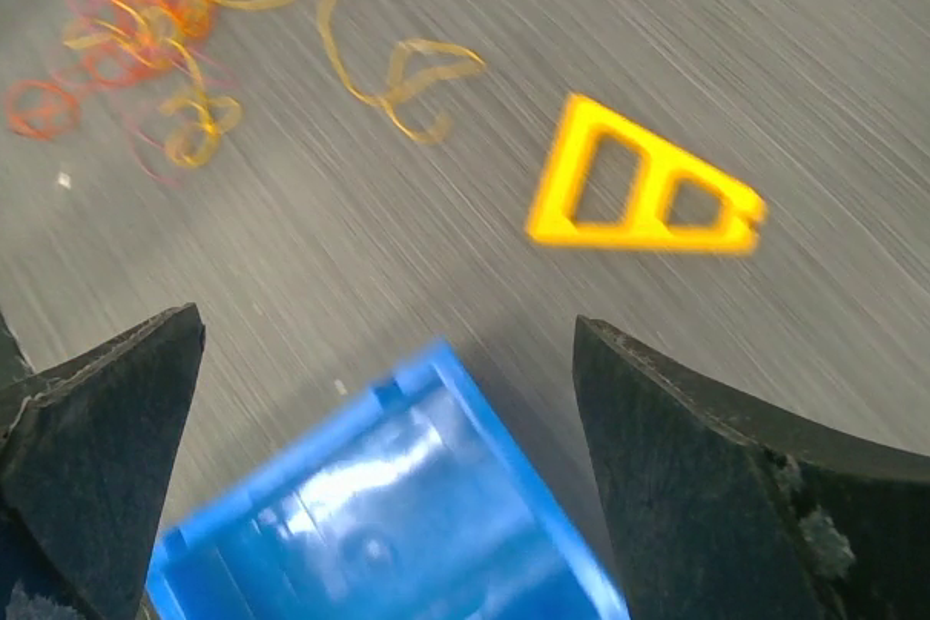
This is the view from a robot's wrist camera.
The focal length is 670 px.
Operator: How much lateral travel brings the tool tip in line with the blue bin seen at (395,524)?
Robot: Right: 0.2 cm
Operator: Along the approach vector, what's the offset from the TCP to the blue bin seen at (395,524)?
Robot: 5.2 cm
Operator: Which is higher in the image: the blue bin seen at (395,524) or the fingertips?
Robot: The fingertips
